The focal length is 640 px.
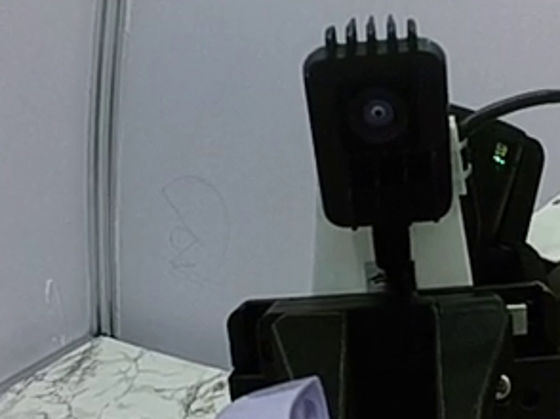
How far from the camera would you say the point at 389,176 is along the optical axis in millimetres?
169

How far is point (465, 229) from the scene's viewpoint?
0.240m

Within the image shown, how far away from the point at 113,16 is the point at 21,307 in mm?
421

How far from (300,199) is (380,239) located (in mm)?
645

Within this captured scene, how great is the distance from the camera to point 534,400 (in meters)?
0.181

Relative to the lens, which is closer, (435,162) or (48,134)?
(435,162)

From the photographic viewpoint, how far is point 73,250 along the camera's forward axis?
917 millimetres

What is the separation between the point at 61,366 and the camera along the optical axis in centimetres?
82.7

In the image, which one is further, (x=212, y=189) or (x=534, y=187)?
(x=212, y=189)

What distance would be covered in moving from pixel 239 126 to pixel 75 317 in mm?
382

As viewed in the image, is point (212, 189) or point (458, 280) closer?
point (458, 280)

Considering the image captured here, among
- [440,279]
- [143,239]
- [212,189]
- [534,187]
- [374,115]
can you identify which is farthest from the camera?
[143,239]

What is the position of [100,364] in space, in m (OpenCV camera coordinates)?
(-0.250, 0.208, 0.843)

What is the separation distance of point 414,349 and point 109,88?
813 mm

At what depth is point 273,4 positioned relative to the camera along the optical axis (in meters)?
0.793

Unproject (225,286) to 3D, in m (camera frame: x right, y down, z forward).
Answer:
(-0.077, 0.107, 0.900)

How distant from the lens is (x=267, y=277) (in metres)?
0.867

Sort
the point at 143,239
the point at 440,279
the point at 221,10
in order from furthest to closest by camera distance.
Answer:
the point at 143,239 > the point at 221,10 > the point at 440,279

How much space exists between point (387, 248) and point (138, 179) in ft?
2.572

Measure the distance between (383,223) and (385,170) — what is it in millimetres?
15

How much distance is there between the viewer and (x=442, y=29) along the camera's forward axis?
711 mm

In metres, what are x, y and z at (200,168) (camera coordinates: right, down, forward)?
(-0.109, -0.056, 0.879)

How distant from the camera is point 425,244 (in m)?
0.186
